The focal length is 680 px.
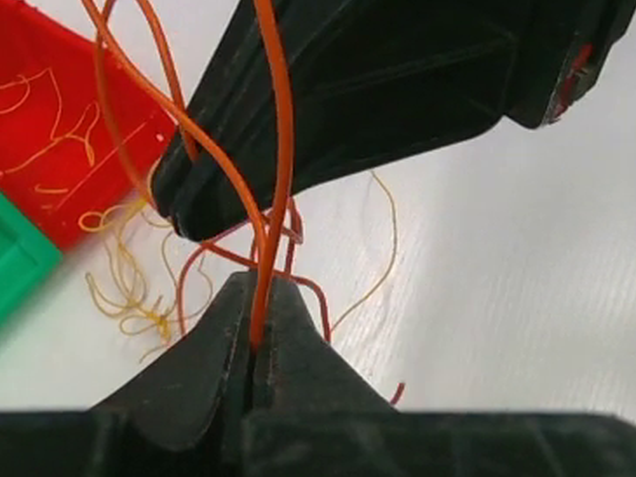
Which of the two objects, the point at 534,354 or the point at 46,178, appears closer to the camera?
the point at 534,354

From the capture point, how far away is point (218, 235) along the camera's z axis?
0.457ft

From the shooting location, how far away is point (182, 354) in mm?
97

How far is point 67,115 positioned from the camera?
0.525m

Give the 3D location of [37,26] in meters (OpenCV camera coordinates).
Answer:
(-0.205, -0.154, 0.481)

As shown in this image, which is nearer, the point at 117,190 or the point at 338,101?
the point at 338,101

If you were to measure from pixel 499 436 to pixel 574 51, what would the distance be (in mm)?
127

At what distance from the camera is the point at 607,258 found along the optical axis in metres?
0.464

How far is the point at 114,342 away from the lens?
445mm

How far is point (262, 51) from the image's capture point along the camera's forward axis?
12.4cm

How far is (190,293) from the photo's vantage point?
1.508ft

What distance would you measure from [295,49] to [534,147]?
1.383ft

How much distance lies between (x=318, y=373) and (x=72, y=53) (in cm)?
45.0

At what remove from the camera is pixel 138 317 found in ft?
1.483

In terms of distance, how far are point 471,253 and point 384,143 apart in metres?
0.330

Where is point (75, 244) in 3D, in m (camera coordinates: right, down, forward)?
(-0.172, 0.004, 0.478)

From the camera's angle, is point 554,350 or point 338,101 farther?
point 554,350

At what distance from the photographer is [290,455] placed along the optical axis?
3.2 centimetres

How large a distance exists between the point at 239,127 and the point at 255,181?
1.4 centimetres

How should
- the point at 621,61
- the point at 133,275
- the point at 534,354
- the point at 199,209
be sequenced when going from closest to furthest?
the point at 199,209
the point at 534,354
the point at 133,275
the point at 621,61

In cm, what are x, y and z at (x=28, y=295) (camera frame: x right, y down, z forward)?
(-19.9, 3.9, 46.1)

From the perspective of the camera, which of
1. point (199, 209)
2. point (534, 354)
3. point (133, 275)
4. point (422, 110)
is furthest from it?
point (133, 275)

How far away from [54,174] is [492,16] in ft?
1.382
